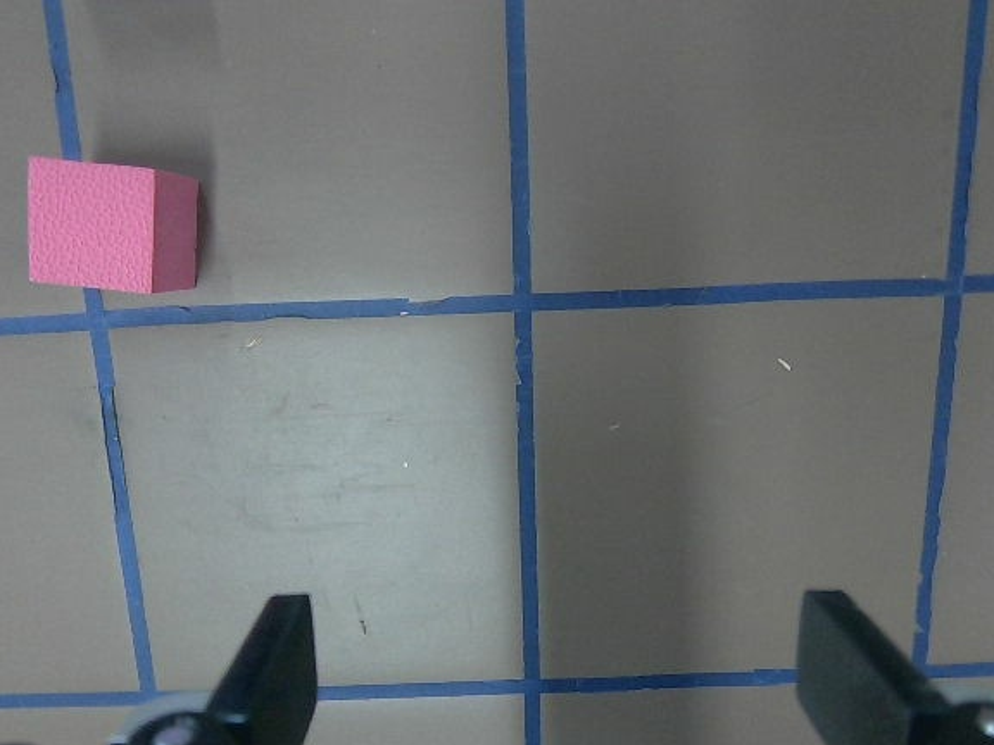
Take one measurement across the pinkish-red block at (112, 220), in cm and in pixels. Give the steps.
True size: about 6.0 cm
Opposite edges: (106, 290), (118, 163)
Size in the image = sqrt((118 - 106)^2 + (290 - 163)^2) = 128 px
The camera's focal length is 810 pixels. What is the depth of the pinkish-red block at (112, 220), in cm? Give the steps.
Depth = focal length * true size / size in the image = 810 * 6.0 / 128 = 38.0 cm
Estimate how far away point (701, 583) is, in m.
0.488
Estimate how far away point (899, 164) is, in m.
0.435
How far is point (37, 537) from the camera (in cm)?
48.2
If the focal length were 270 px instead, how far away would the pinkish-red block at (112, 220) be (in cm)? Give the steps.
Depth = focal length * true size / size in the image = 270 * 6.0 / 128 = 12.7 cm
